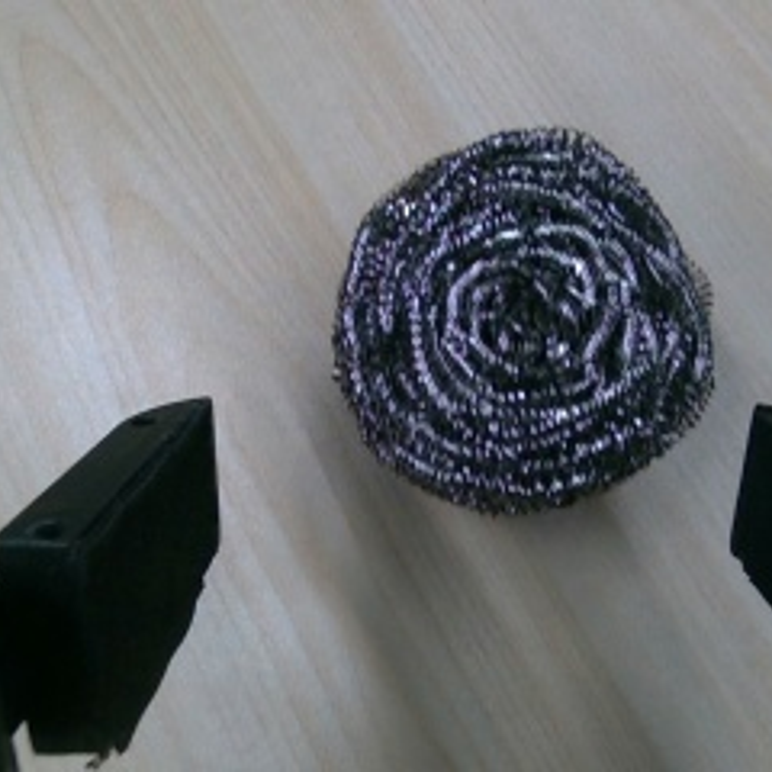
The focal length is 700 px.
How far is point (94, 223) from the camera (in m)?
0.147
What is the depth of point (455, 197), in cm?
10.3
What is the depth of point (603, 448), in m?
0.100
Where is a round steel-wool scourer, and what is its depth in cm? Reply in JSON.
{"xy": [525, 329], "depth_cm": 9.9}
